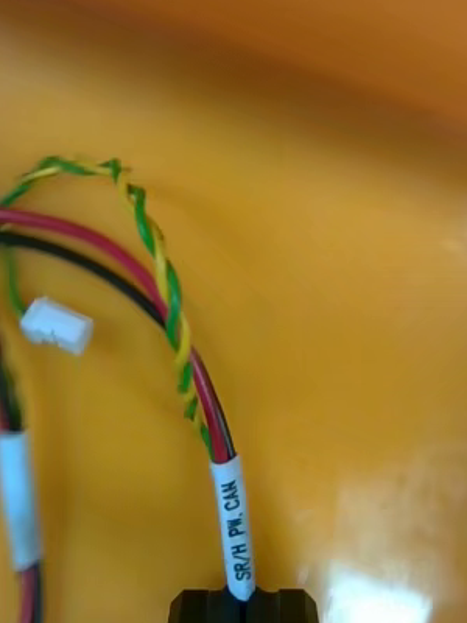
**is pixel (372, 341) closer than 20 centimetres to the camera
(Y/N)**
Y

**How far from pixel (77, 439) is pixel (351, 622)? Round it. Tell me briefly.**
Somewhere around 6 centimetres.

**How far from pixel (262, 573) is pixel (327, 402)? Round it. Tell me briefly.**
Just about 3 centimetres.

**How far off is pixel (117, 249) from whoever took this picture? Round it. Tell me briefly.**
Pixel (117, 249) sits about 9 centimetres away.

**Estimate depth: pixel (262, 573). Round it. Tell me briefly.**
11 centimetres or so.

